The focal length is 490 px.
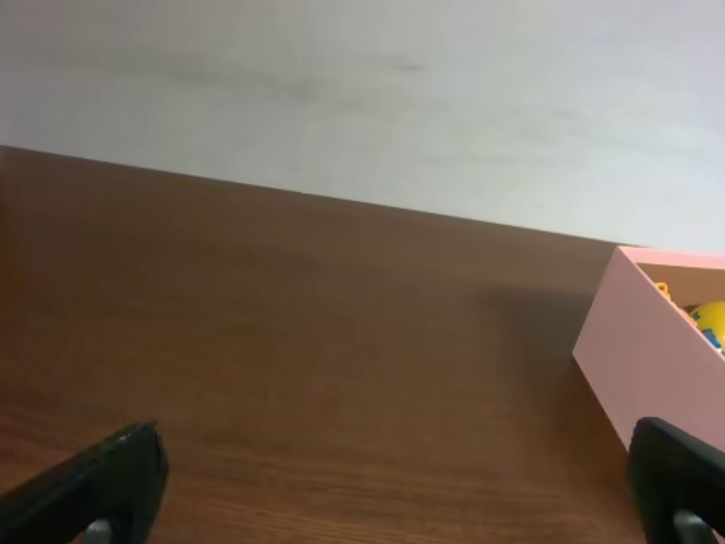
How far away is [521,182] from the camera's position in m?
0.588

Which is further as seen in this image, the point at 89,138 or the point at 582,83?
the point at 89,138

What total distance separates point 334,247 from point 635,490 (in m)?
0.439

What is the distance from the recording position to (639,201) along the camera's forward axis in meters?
0.577

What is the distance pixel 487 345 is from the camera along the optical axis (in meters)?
0.396

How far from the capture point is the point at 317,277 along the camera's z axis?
46.3cm

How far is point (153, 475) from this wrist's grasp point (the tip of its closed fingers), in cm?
4.6

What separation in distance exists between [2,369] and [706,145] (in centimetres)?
69.1

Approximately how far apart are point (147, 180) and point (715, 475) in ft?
2.143

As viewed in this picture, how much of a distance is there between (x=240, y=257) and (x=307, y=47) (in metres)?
0.254

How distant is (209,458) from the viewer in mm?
285

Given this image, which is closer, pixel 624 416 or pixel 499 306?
pixel 624 416

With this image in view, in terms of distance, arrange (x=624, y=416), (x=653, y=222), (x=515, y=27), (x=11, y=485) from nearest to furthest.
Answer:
(x=11, y=485), (x=624, y=416), (x=515, y=27), (x=653, y=222)

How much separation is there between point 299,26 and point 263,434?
1.449ft

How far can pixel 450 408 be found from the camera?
0.332m

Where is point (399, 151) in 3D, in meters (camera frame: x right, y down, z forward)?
(0.046, -0.145, 0.593)

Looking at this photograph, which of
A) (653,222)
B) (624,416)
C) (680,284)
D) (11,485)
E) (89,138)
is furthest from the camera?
(89,138)

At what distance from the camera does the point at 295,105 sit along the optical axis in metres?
0.587

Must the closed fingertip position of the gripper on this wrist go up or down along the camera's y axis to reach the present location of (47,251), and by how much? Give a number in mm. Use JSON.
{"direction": "up", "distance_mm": 52}

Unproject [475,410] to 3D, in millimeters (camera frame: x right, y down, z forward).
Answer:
(78, 95, 333)

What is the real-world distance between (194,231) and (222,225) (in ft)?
0.100

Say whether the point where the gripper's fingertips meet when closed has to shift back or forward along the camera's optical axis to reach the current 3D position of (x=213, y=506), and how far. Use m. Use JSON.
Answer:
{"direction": "forward", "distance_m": 0.165}

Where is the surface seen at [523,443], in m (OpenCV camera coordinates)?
(0.105, 0.111, 0.311)

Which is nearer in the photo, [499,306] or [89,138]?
[499,306]

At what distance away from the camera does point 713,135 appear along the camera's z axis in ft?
1.725

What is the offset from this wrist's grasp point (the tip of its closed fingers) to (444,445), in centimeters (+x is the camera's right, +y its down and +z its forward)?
(4.6, 7.5, 21.0)

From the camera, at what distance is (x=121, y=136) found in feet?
2.103
